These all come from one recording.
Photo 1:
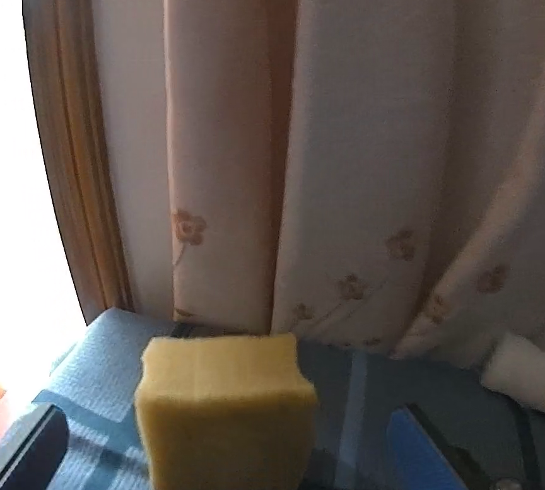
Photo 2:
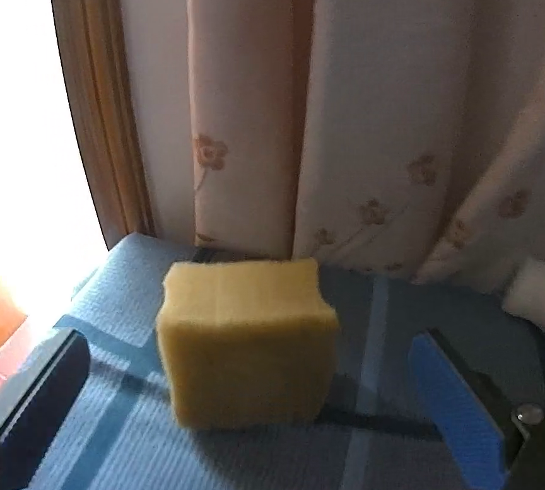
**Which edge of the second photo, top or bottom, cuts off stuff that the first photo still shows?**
top

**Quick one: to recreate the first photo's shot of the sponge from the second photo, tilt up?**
yes

